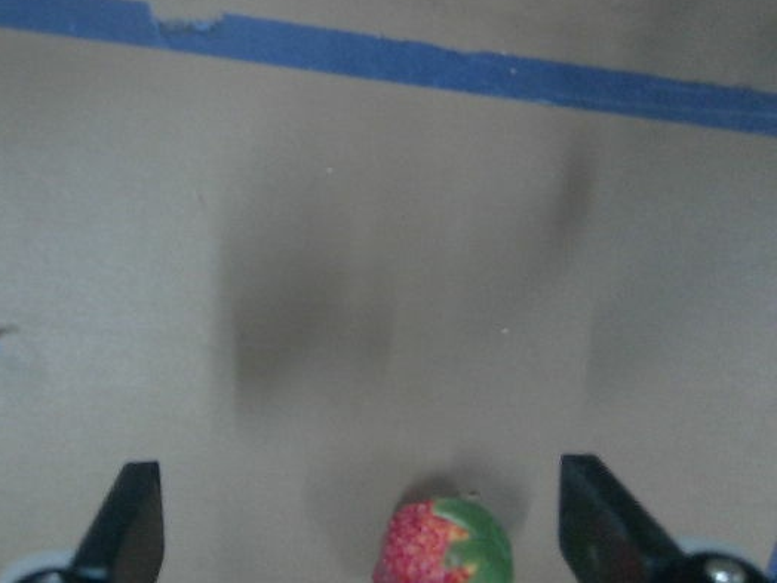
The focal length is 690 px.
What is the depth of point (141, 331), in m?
0.170
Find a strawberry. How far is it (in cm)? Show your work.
Pixel: (439, 539)
Endpoints: (384, 540), (507, 540)
Apparent size = 507 - 384 = 123 px
Actual size ≈ 2.9 cm
Depth = focal length * actual size / apparent size = 690 * 2.9 / 123 = 16.3 cm
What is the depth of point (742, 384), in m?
0.176
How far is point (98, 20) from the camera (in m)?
0.153
